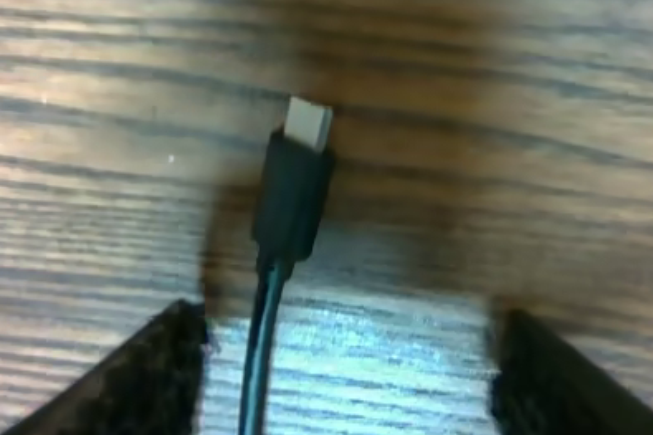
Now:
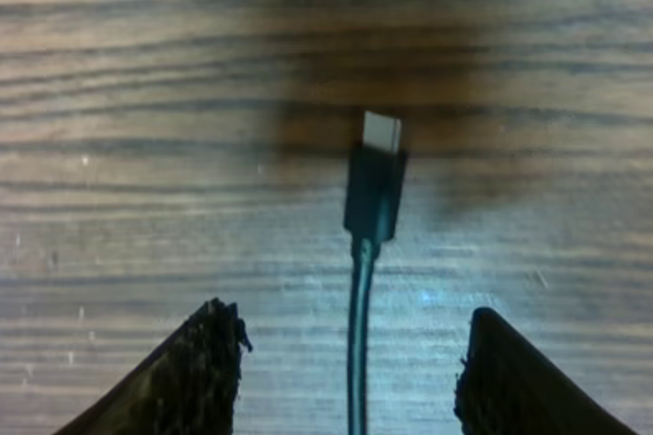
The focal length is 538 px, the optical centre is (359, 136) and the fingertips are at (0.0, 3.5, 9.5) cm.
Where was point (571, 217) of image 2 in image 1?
[539, 267]
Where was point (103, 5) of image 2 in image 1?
out of view
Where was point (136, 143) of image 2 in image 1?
[22, 104]
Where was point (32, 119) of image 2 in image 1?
out of view
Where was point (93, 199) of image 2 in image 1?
out of view
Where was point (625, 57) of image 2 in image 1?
[629, 84]
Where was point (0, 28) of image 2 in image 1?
out of view
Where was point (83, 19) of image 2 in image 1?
out of view
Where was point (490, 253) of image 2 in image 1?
[437, 298]
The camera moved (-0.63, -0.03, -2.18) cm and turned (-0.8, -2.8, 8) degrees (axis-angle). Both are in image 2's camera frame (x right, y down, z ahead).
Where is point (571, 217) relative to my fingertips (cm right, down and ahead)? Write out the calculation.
In image 1: (539, 267)
Lens distortion: small
With the camera's turn undone = (539, 267) rotated by (0.8, 2.8, -8) degrees = (584, 233)
Shift in y = 233 − 217 = 16 px
Pixels from centre = 233 − 136 = 97 px
Depth = (focal length × move down − pixels from centre × move ahead) ÷ shift = (538 × (-0.03) − 97 × (-2.18)) ÷ 16 = (-16.14 − (-211.46)) ÷ 16 = 195.32 ÷ 16 = 12.2 cm
Right of the camera = (x − centre x) × depth ÷ focal length = (571 − 359) × 12.2 ÷ 538 = 4.8 cm
Down from the camera = (y − centre y) × depth ÷ focal length = (217 − 136) × 12.2 ÷ 538 = 1.8 cm
Offset = (right, down, depth) − fingertips = (4.8, 1.8, 12.2) − (0.0, 3.5, 9.5) = (4.8, -1.7, 2.7) cm
Would the fingertips close on that exact spot? no
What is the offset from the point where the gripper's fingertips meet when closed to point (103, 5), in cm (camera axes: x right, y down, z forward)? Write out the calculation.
In image 1: out of view, so can't triangulate
Estimated depth ≈ 11.5 cm
Right of the camera = (x − centre x) × depth ÷ focal length = (103 − 359) × 11.5 ÷ 538 = -5.5 cm
Down from the camera = (y − centre y) × depth ÷ focal length = (5 − 136) × 11.5 ÷ 538 = -2.8 cm
Offset = (right, down, depth) − fingertips = (-5.5, -2.8, 11.5) − (0.0, 3.5, 9.5) = (-5.5, -6.3, 2.0) cm
Would the fingertips close on that exact spot? no
